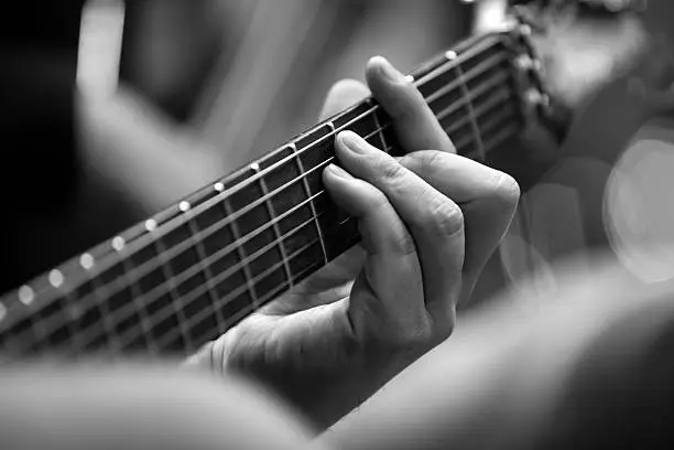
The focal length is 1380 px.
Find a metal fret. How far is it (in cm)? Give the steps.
Pixel: (205, 271)
Endpoints: (187, 210), (223, 332)
Size in the image = sqrt((223 - 187)^2 + (332 - 210)^2) = 127 px
Physical size: about 4.8 cm
Depth = focal length * physical size / size in the image = 1380 * 4.8 / 127 = 52.2 cm
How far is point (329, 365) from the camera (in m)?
0.609
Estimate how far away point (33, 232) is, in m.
0.694
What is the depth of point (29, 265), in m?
0.675
